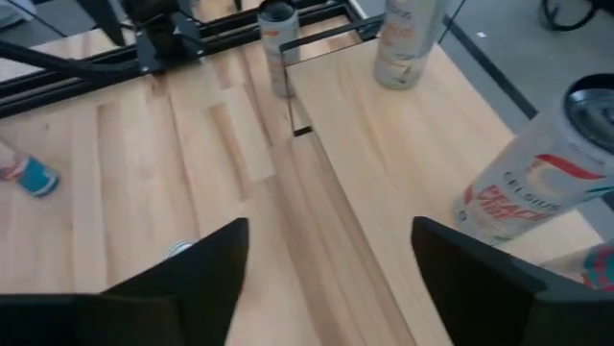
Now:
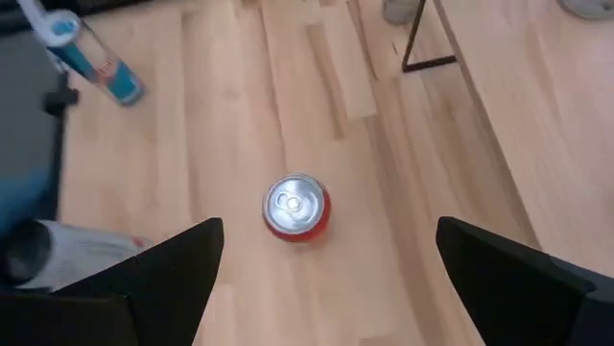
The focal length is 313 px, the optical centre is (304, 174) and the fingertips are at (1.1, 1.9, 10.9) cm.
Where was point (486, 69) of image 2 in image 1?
[331, 133]
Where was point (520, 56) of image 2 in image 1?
[354, 120]
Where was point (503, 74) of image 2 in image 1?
[343, 136]
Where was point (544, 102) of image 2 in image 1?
[373, 153]
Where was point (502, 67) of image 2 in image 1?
[342, 130]
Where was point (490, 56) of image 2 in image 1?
[333, 123]
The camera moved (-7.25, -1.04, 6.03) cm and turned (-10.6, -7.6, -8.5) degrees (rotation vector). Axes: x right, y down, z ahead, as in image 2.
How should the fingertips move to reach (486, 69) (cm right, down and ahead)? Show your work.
Match in image 1: (331, 133)
Lens distortion: small
With the camera's turn undone = (331, 133) rotated by (10.6, 7.6, 8.5) degrees = (386, 78)
Parallax in x = 386 - 486 = -100 px
Pixels from centre = 386 - 304 = 82 px
Depth = (focal length · move right - pixels from centre · move ahead) / parallax = (313 · (-7.25) - 82 · 6.03) / (-100) = (-2269.25 - 494.46) / (-100) = -2763.71 / (-100) = 27.6 cm
Right of the camera ≈ 16.3 cm
Down from the camera ≈ -9.4 cm
From the fingertips = (right, down, depth) - fingertips = (16.3, -9.4, 27.6) - (1.1, 1.9, 10.9) = (15.2, -11.3, 16.7) cm
If I closed now, would that point be between the fingertips? no
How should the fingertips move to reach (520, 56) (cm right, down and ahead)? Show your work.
Match in image 1: (354, 120)
Lens distortion: small
With the camera's turn undone = (354, 120) rotated by (10.6, 7.6, 8.5) degrees = (414, 67)
Parallax in x = 414 - 520 = -106 px
Pixels from centre = 414 - 304 = 110 px
Depth = (focal length · move right - pixels from centre · move ahead) / parallax = (313 · (-7.25) - 110 · 6.03) / (-106) = (-2269.25 - 663.3) / (-106) = -2932.55 / (-106) = 27.7 cm
Right of the camera ≈ 19.5 cm
Down from the camera ≈ -10.6 cm
From the fingertips = (right, down, depth) - fingertips = (19.5, -10.6, 27.7) - (1.1, 1.9, 10.9) = (18.4, -12.5, 16.8) cm
If I closed now, would that point be between the fingertips? no
